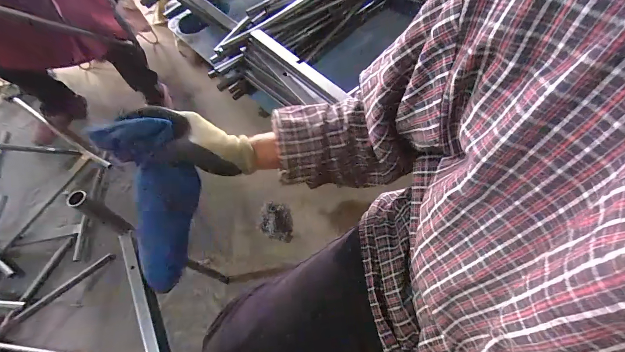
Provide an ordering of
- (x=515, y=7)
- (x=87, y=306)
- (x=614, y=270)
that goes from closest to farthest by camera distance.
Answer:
(x=614, y=270) < (x=515, y=7) < (x=87, y=306)

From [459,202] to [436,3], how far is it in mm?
161

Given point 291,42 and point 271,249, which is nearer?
point 271,249

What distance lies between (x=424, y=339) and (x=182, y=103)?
1328 mm

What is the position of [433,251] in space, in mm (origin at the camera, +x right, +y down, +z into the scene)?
(116, 73, 289)

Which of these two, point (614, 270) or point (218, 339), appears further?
point (218, 339)

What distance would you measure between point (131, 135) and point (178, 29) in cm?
113.1

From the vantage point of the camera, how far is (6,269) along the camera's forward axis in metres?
0.90

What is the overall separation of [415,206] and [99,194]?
1127mm

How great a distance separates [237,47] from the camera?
880mm

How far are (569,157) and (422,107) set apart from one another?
0.412 feet

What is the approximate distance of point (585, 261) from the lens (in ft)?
0.46

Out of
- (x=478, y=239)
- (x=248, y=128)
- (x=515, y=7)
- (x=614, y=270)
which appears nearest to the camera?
(x=614, y=270)

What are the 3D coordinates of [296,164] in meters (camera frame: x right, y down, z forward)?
(-0.021, -0.015, 0.397)

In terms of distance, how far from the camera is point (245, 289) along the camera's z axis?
2.787ft

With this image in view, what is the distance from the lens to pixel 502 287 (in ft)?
0.79

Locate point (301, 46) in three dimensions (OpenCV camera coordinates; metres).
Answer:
(-0.038, -0.435, 1.008)

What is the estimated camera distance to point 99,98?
148.9 cm

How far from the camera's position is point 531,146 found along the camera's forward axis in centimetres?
18.9

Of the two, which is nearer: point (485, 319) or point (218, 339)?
point (485, 319)

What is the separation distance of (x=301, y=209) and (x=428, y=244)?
0.64m

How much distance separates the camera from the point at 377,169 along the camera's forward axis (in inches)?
18.20

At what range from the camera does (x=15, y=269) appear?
90.9 centimetres
